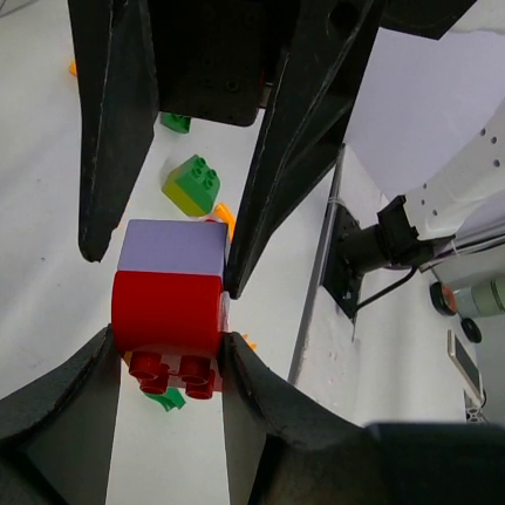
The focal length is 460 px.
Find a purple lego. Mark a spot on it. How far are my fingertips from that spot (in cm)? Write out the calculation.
Where the fingertips would meet: pixel (171, 338), depth ≈ 14.9 cm
Purple lego: pixel (161, 246), depth ≈ 13.8 cm
Ahead = object depth − fingertip depth = 13.8 − 14.9 = -1.1 cm
Right of the fingertips ≈ -0.3 cm
Down from the fingertips ≈ -2.9 cm
Total distance = √(ahead² + right² + down²) = √((-1.1)² + (-0.3)² + (-2.9)²) = 3.1 cm
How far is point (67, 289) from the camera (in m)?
0.338
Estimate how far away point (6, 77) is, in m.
0.360
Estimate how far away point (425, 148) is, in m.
0.831
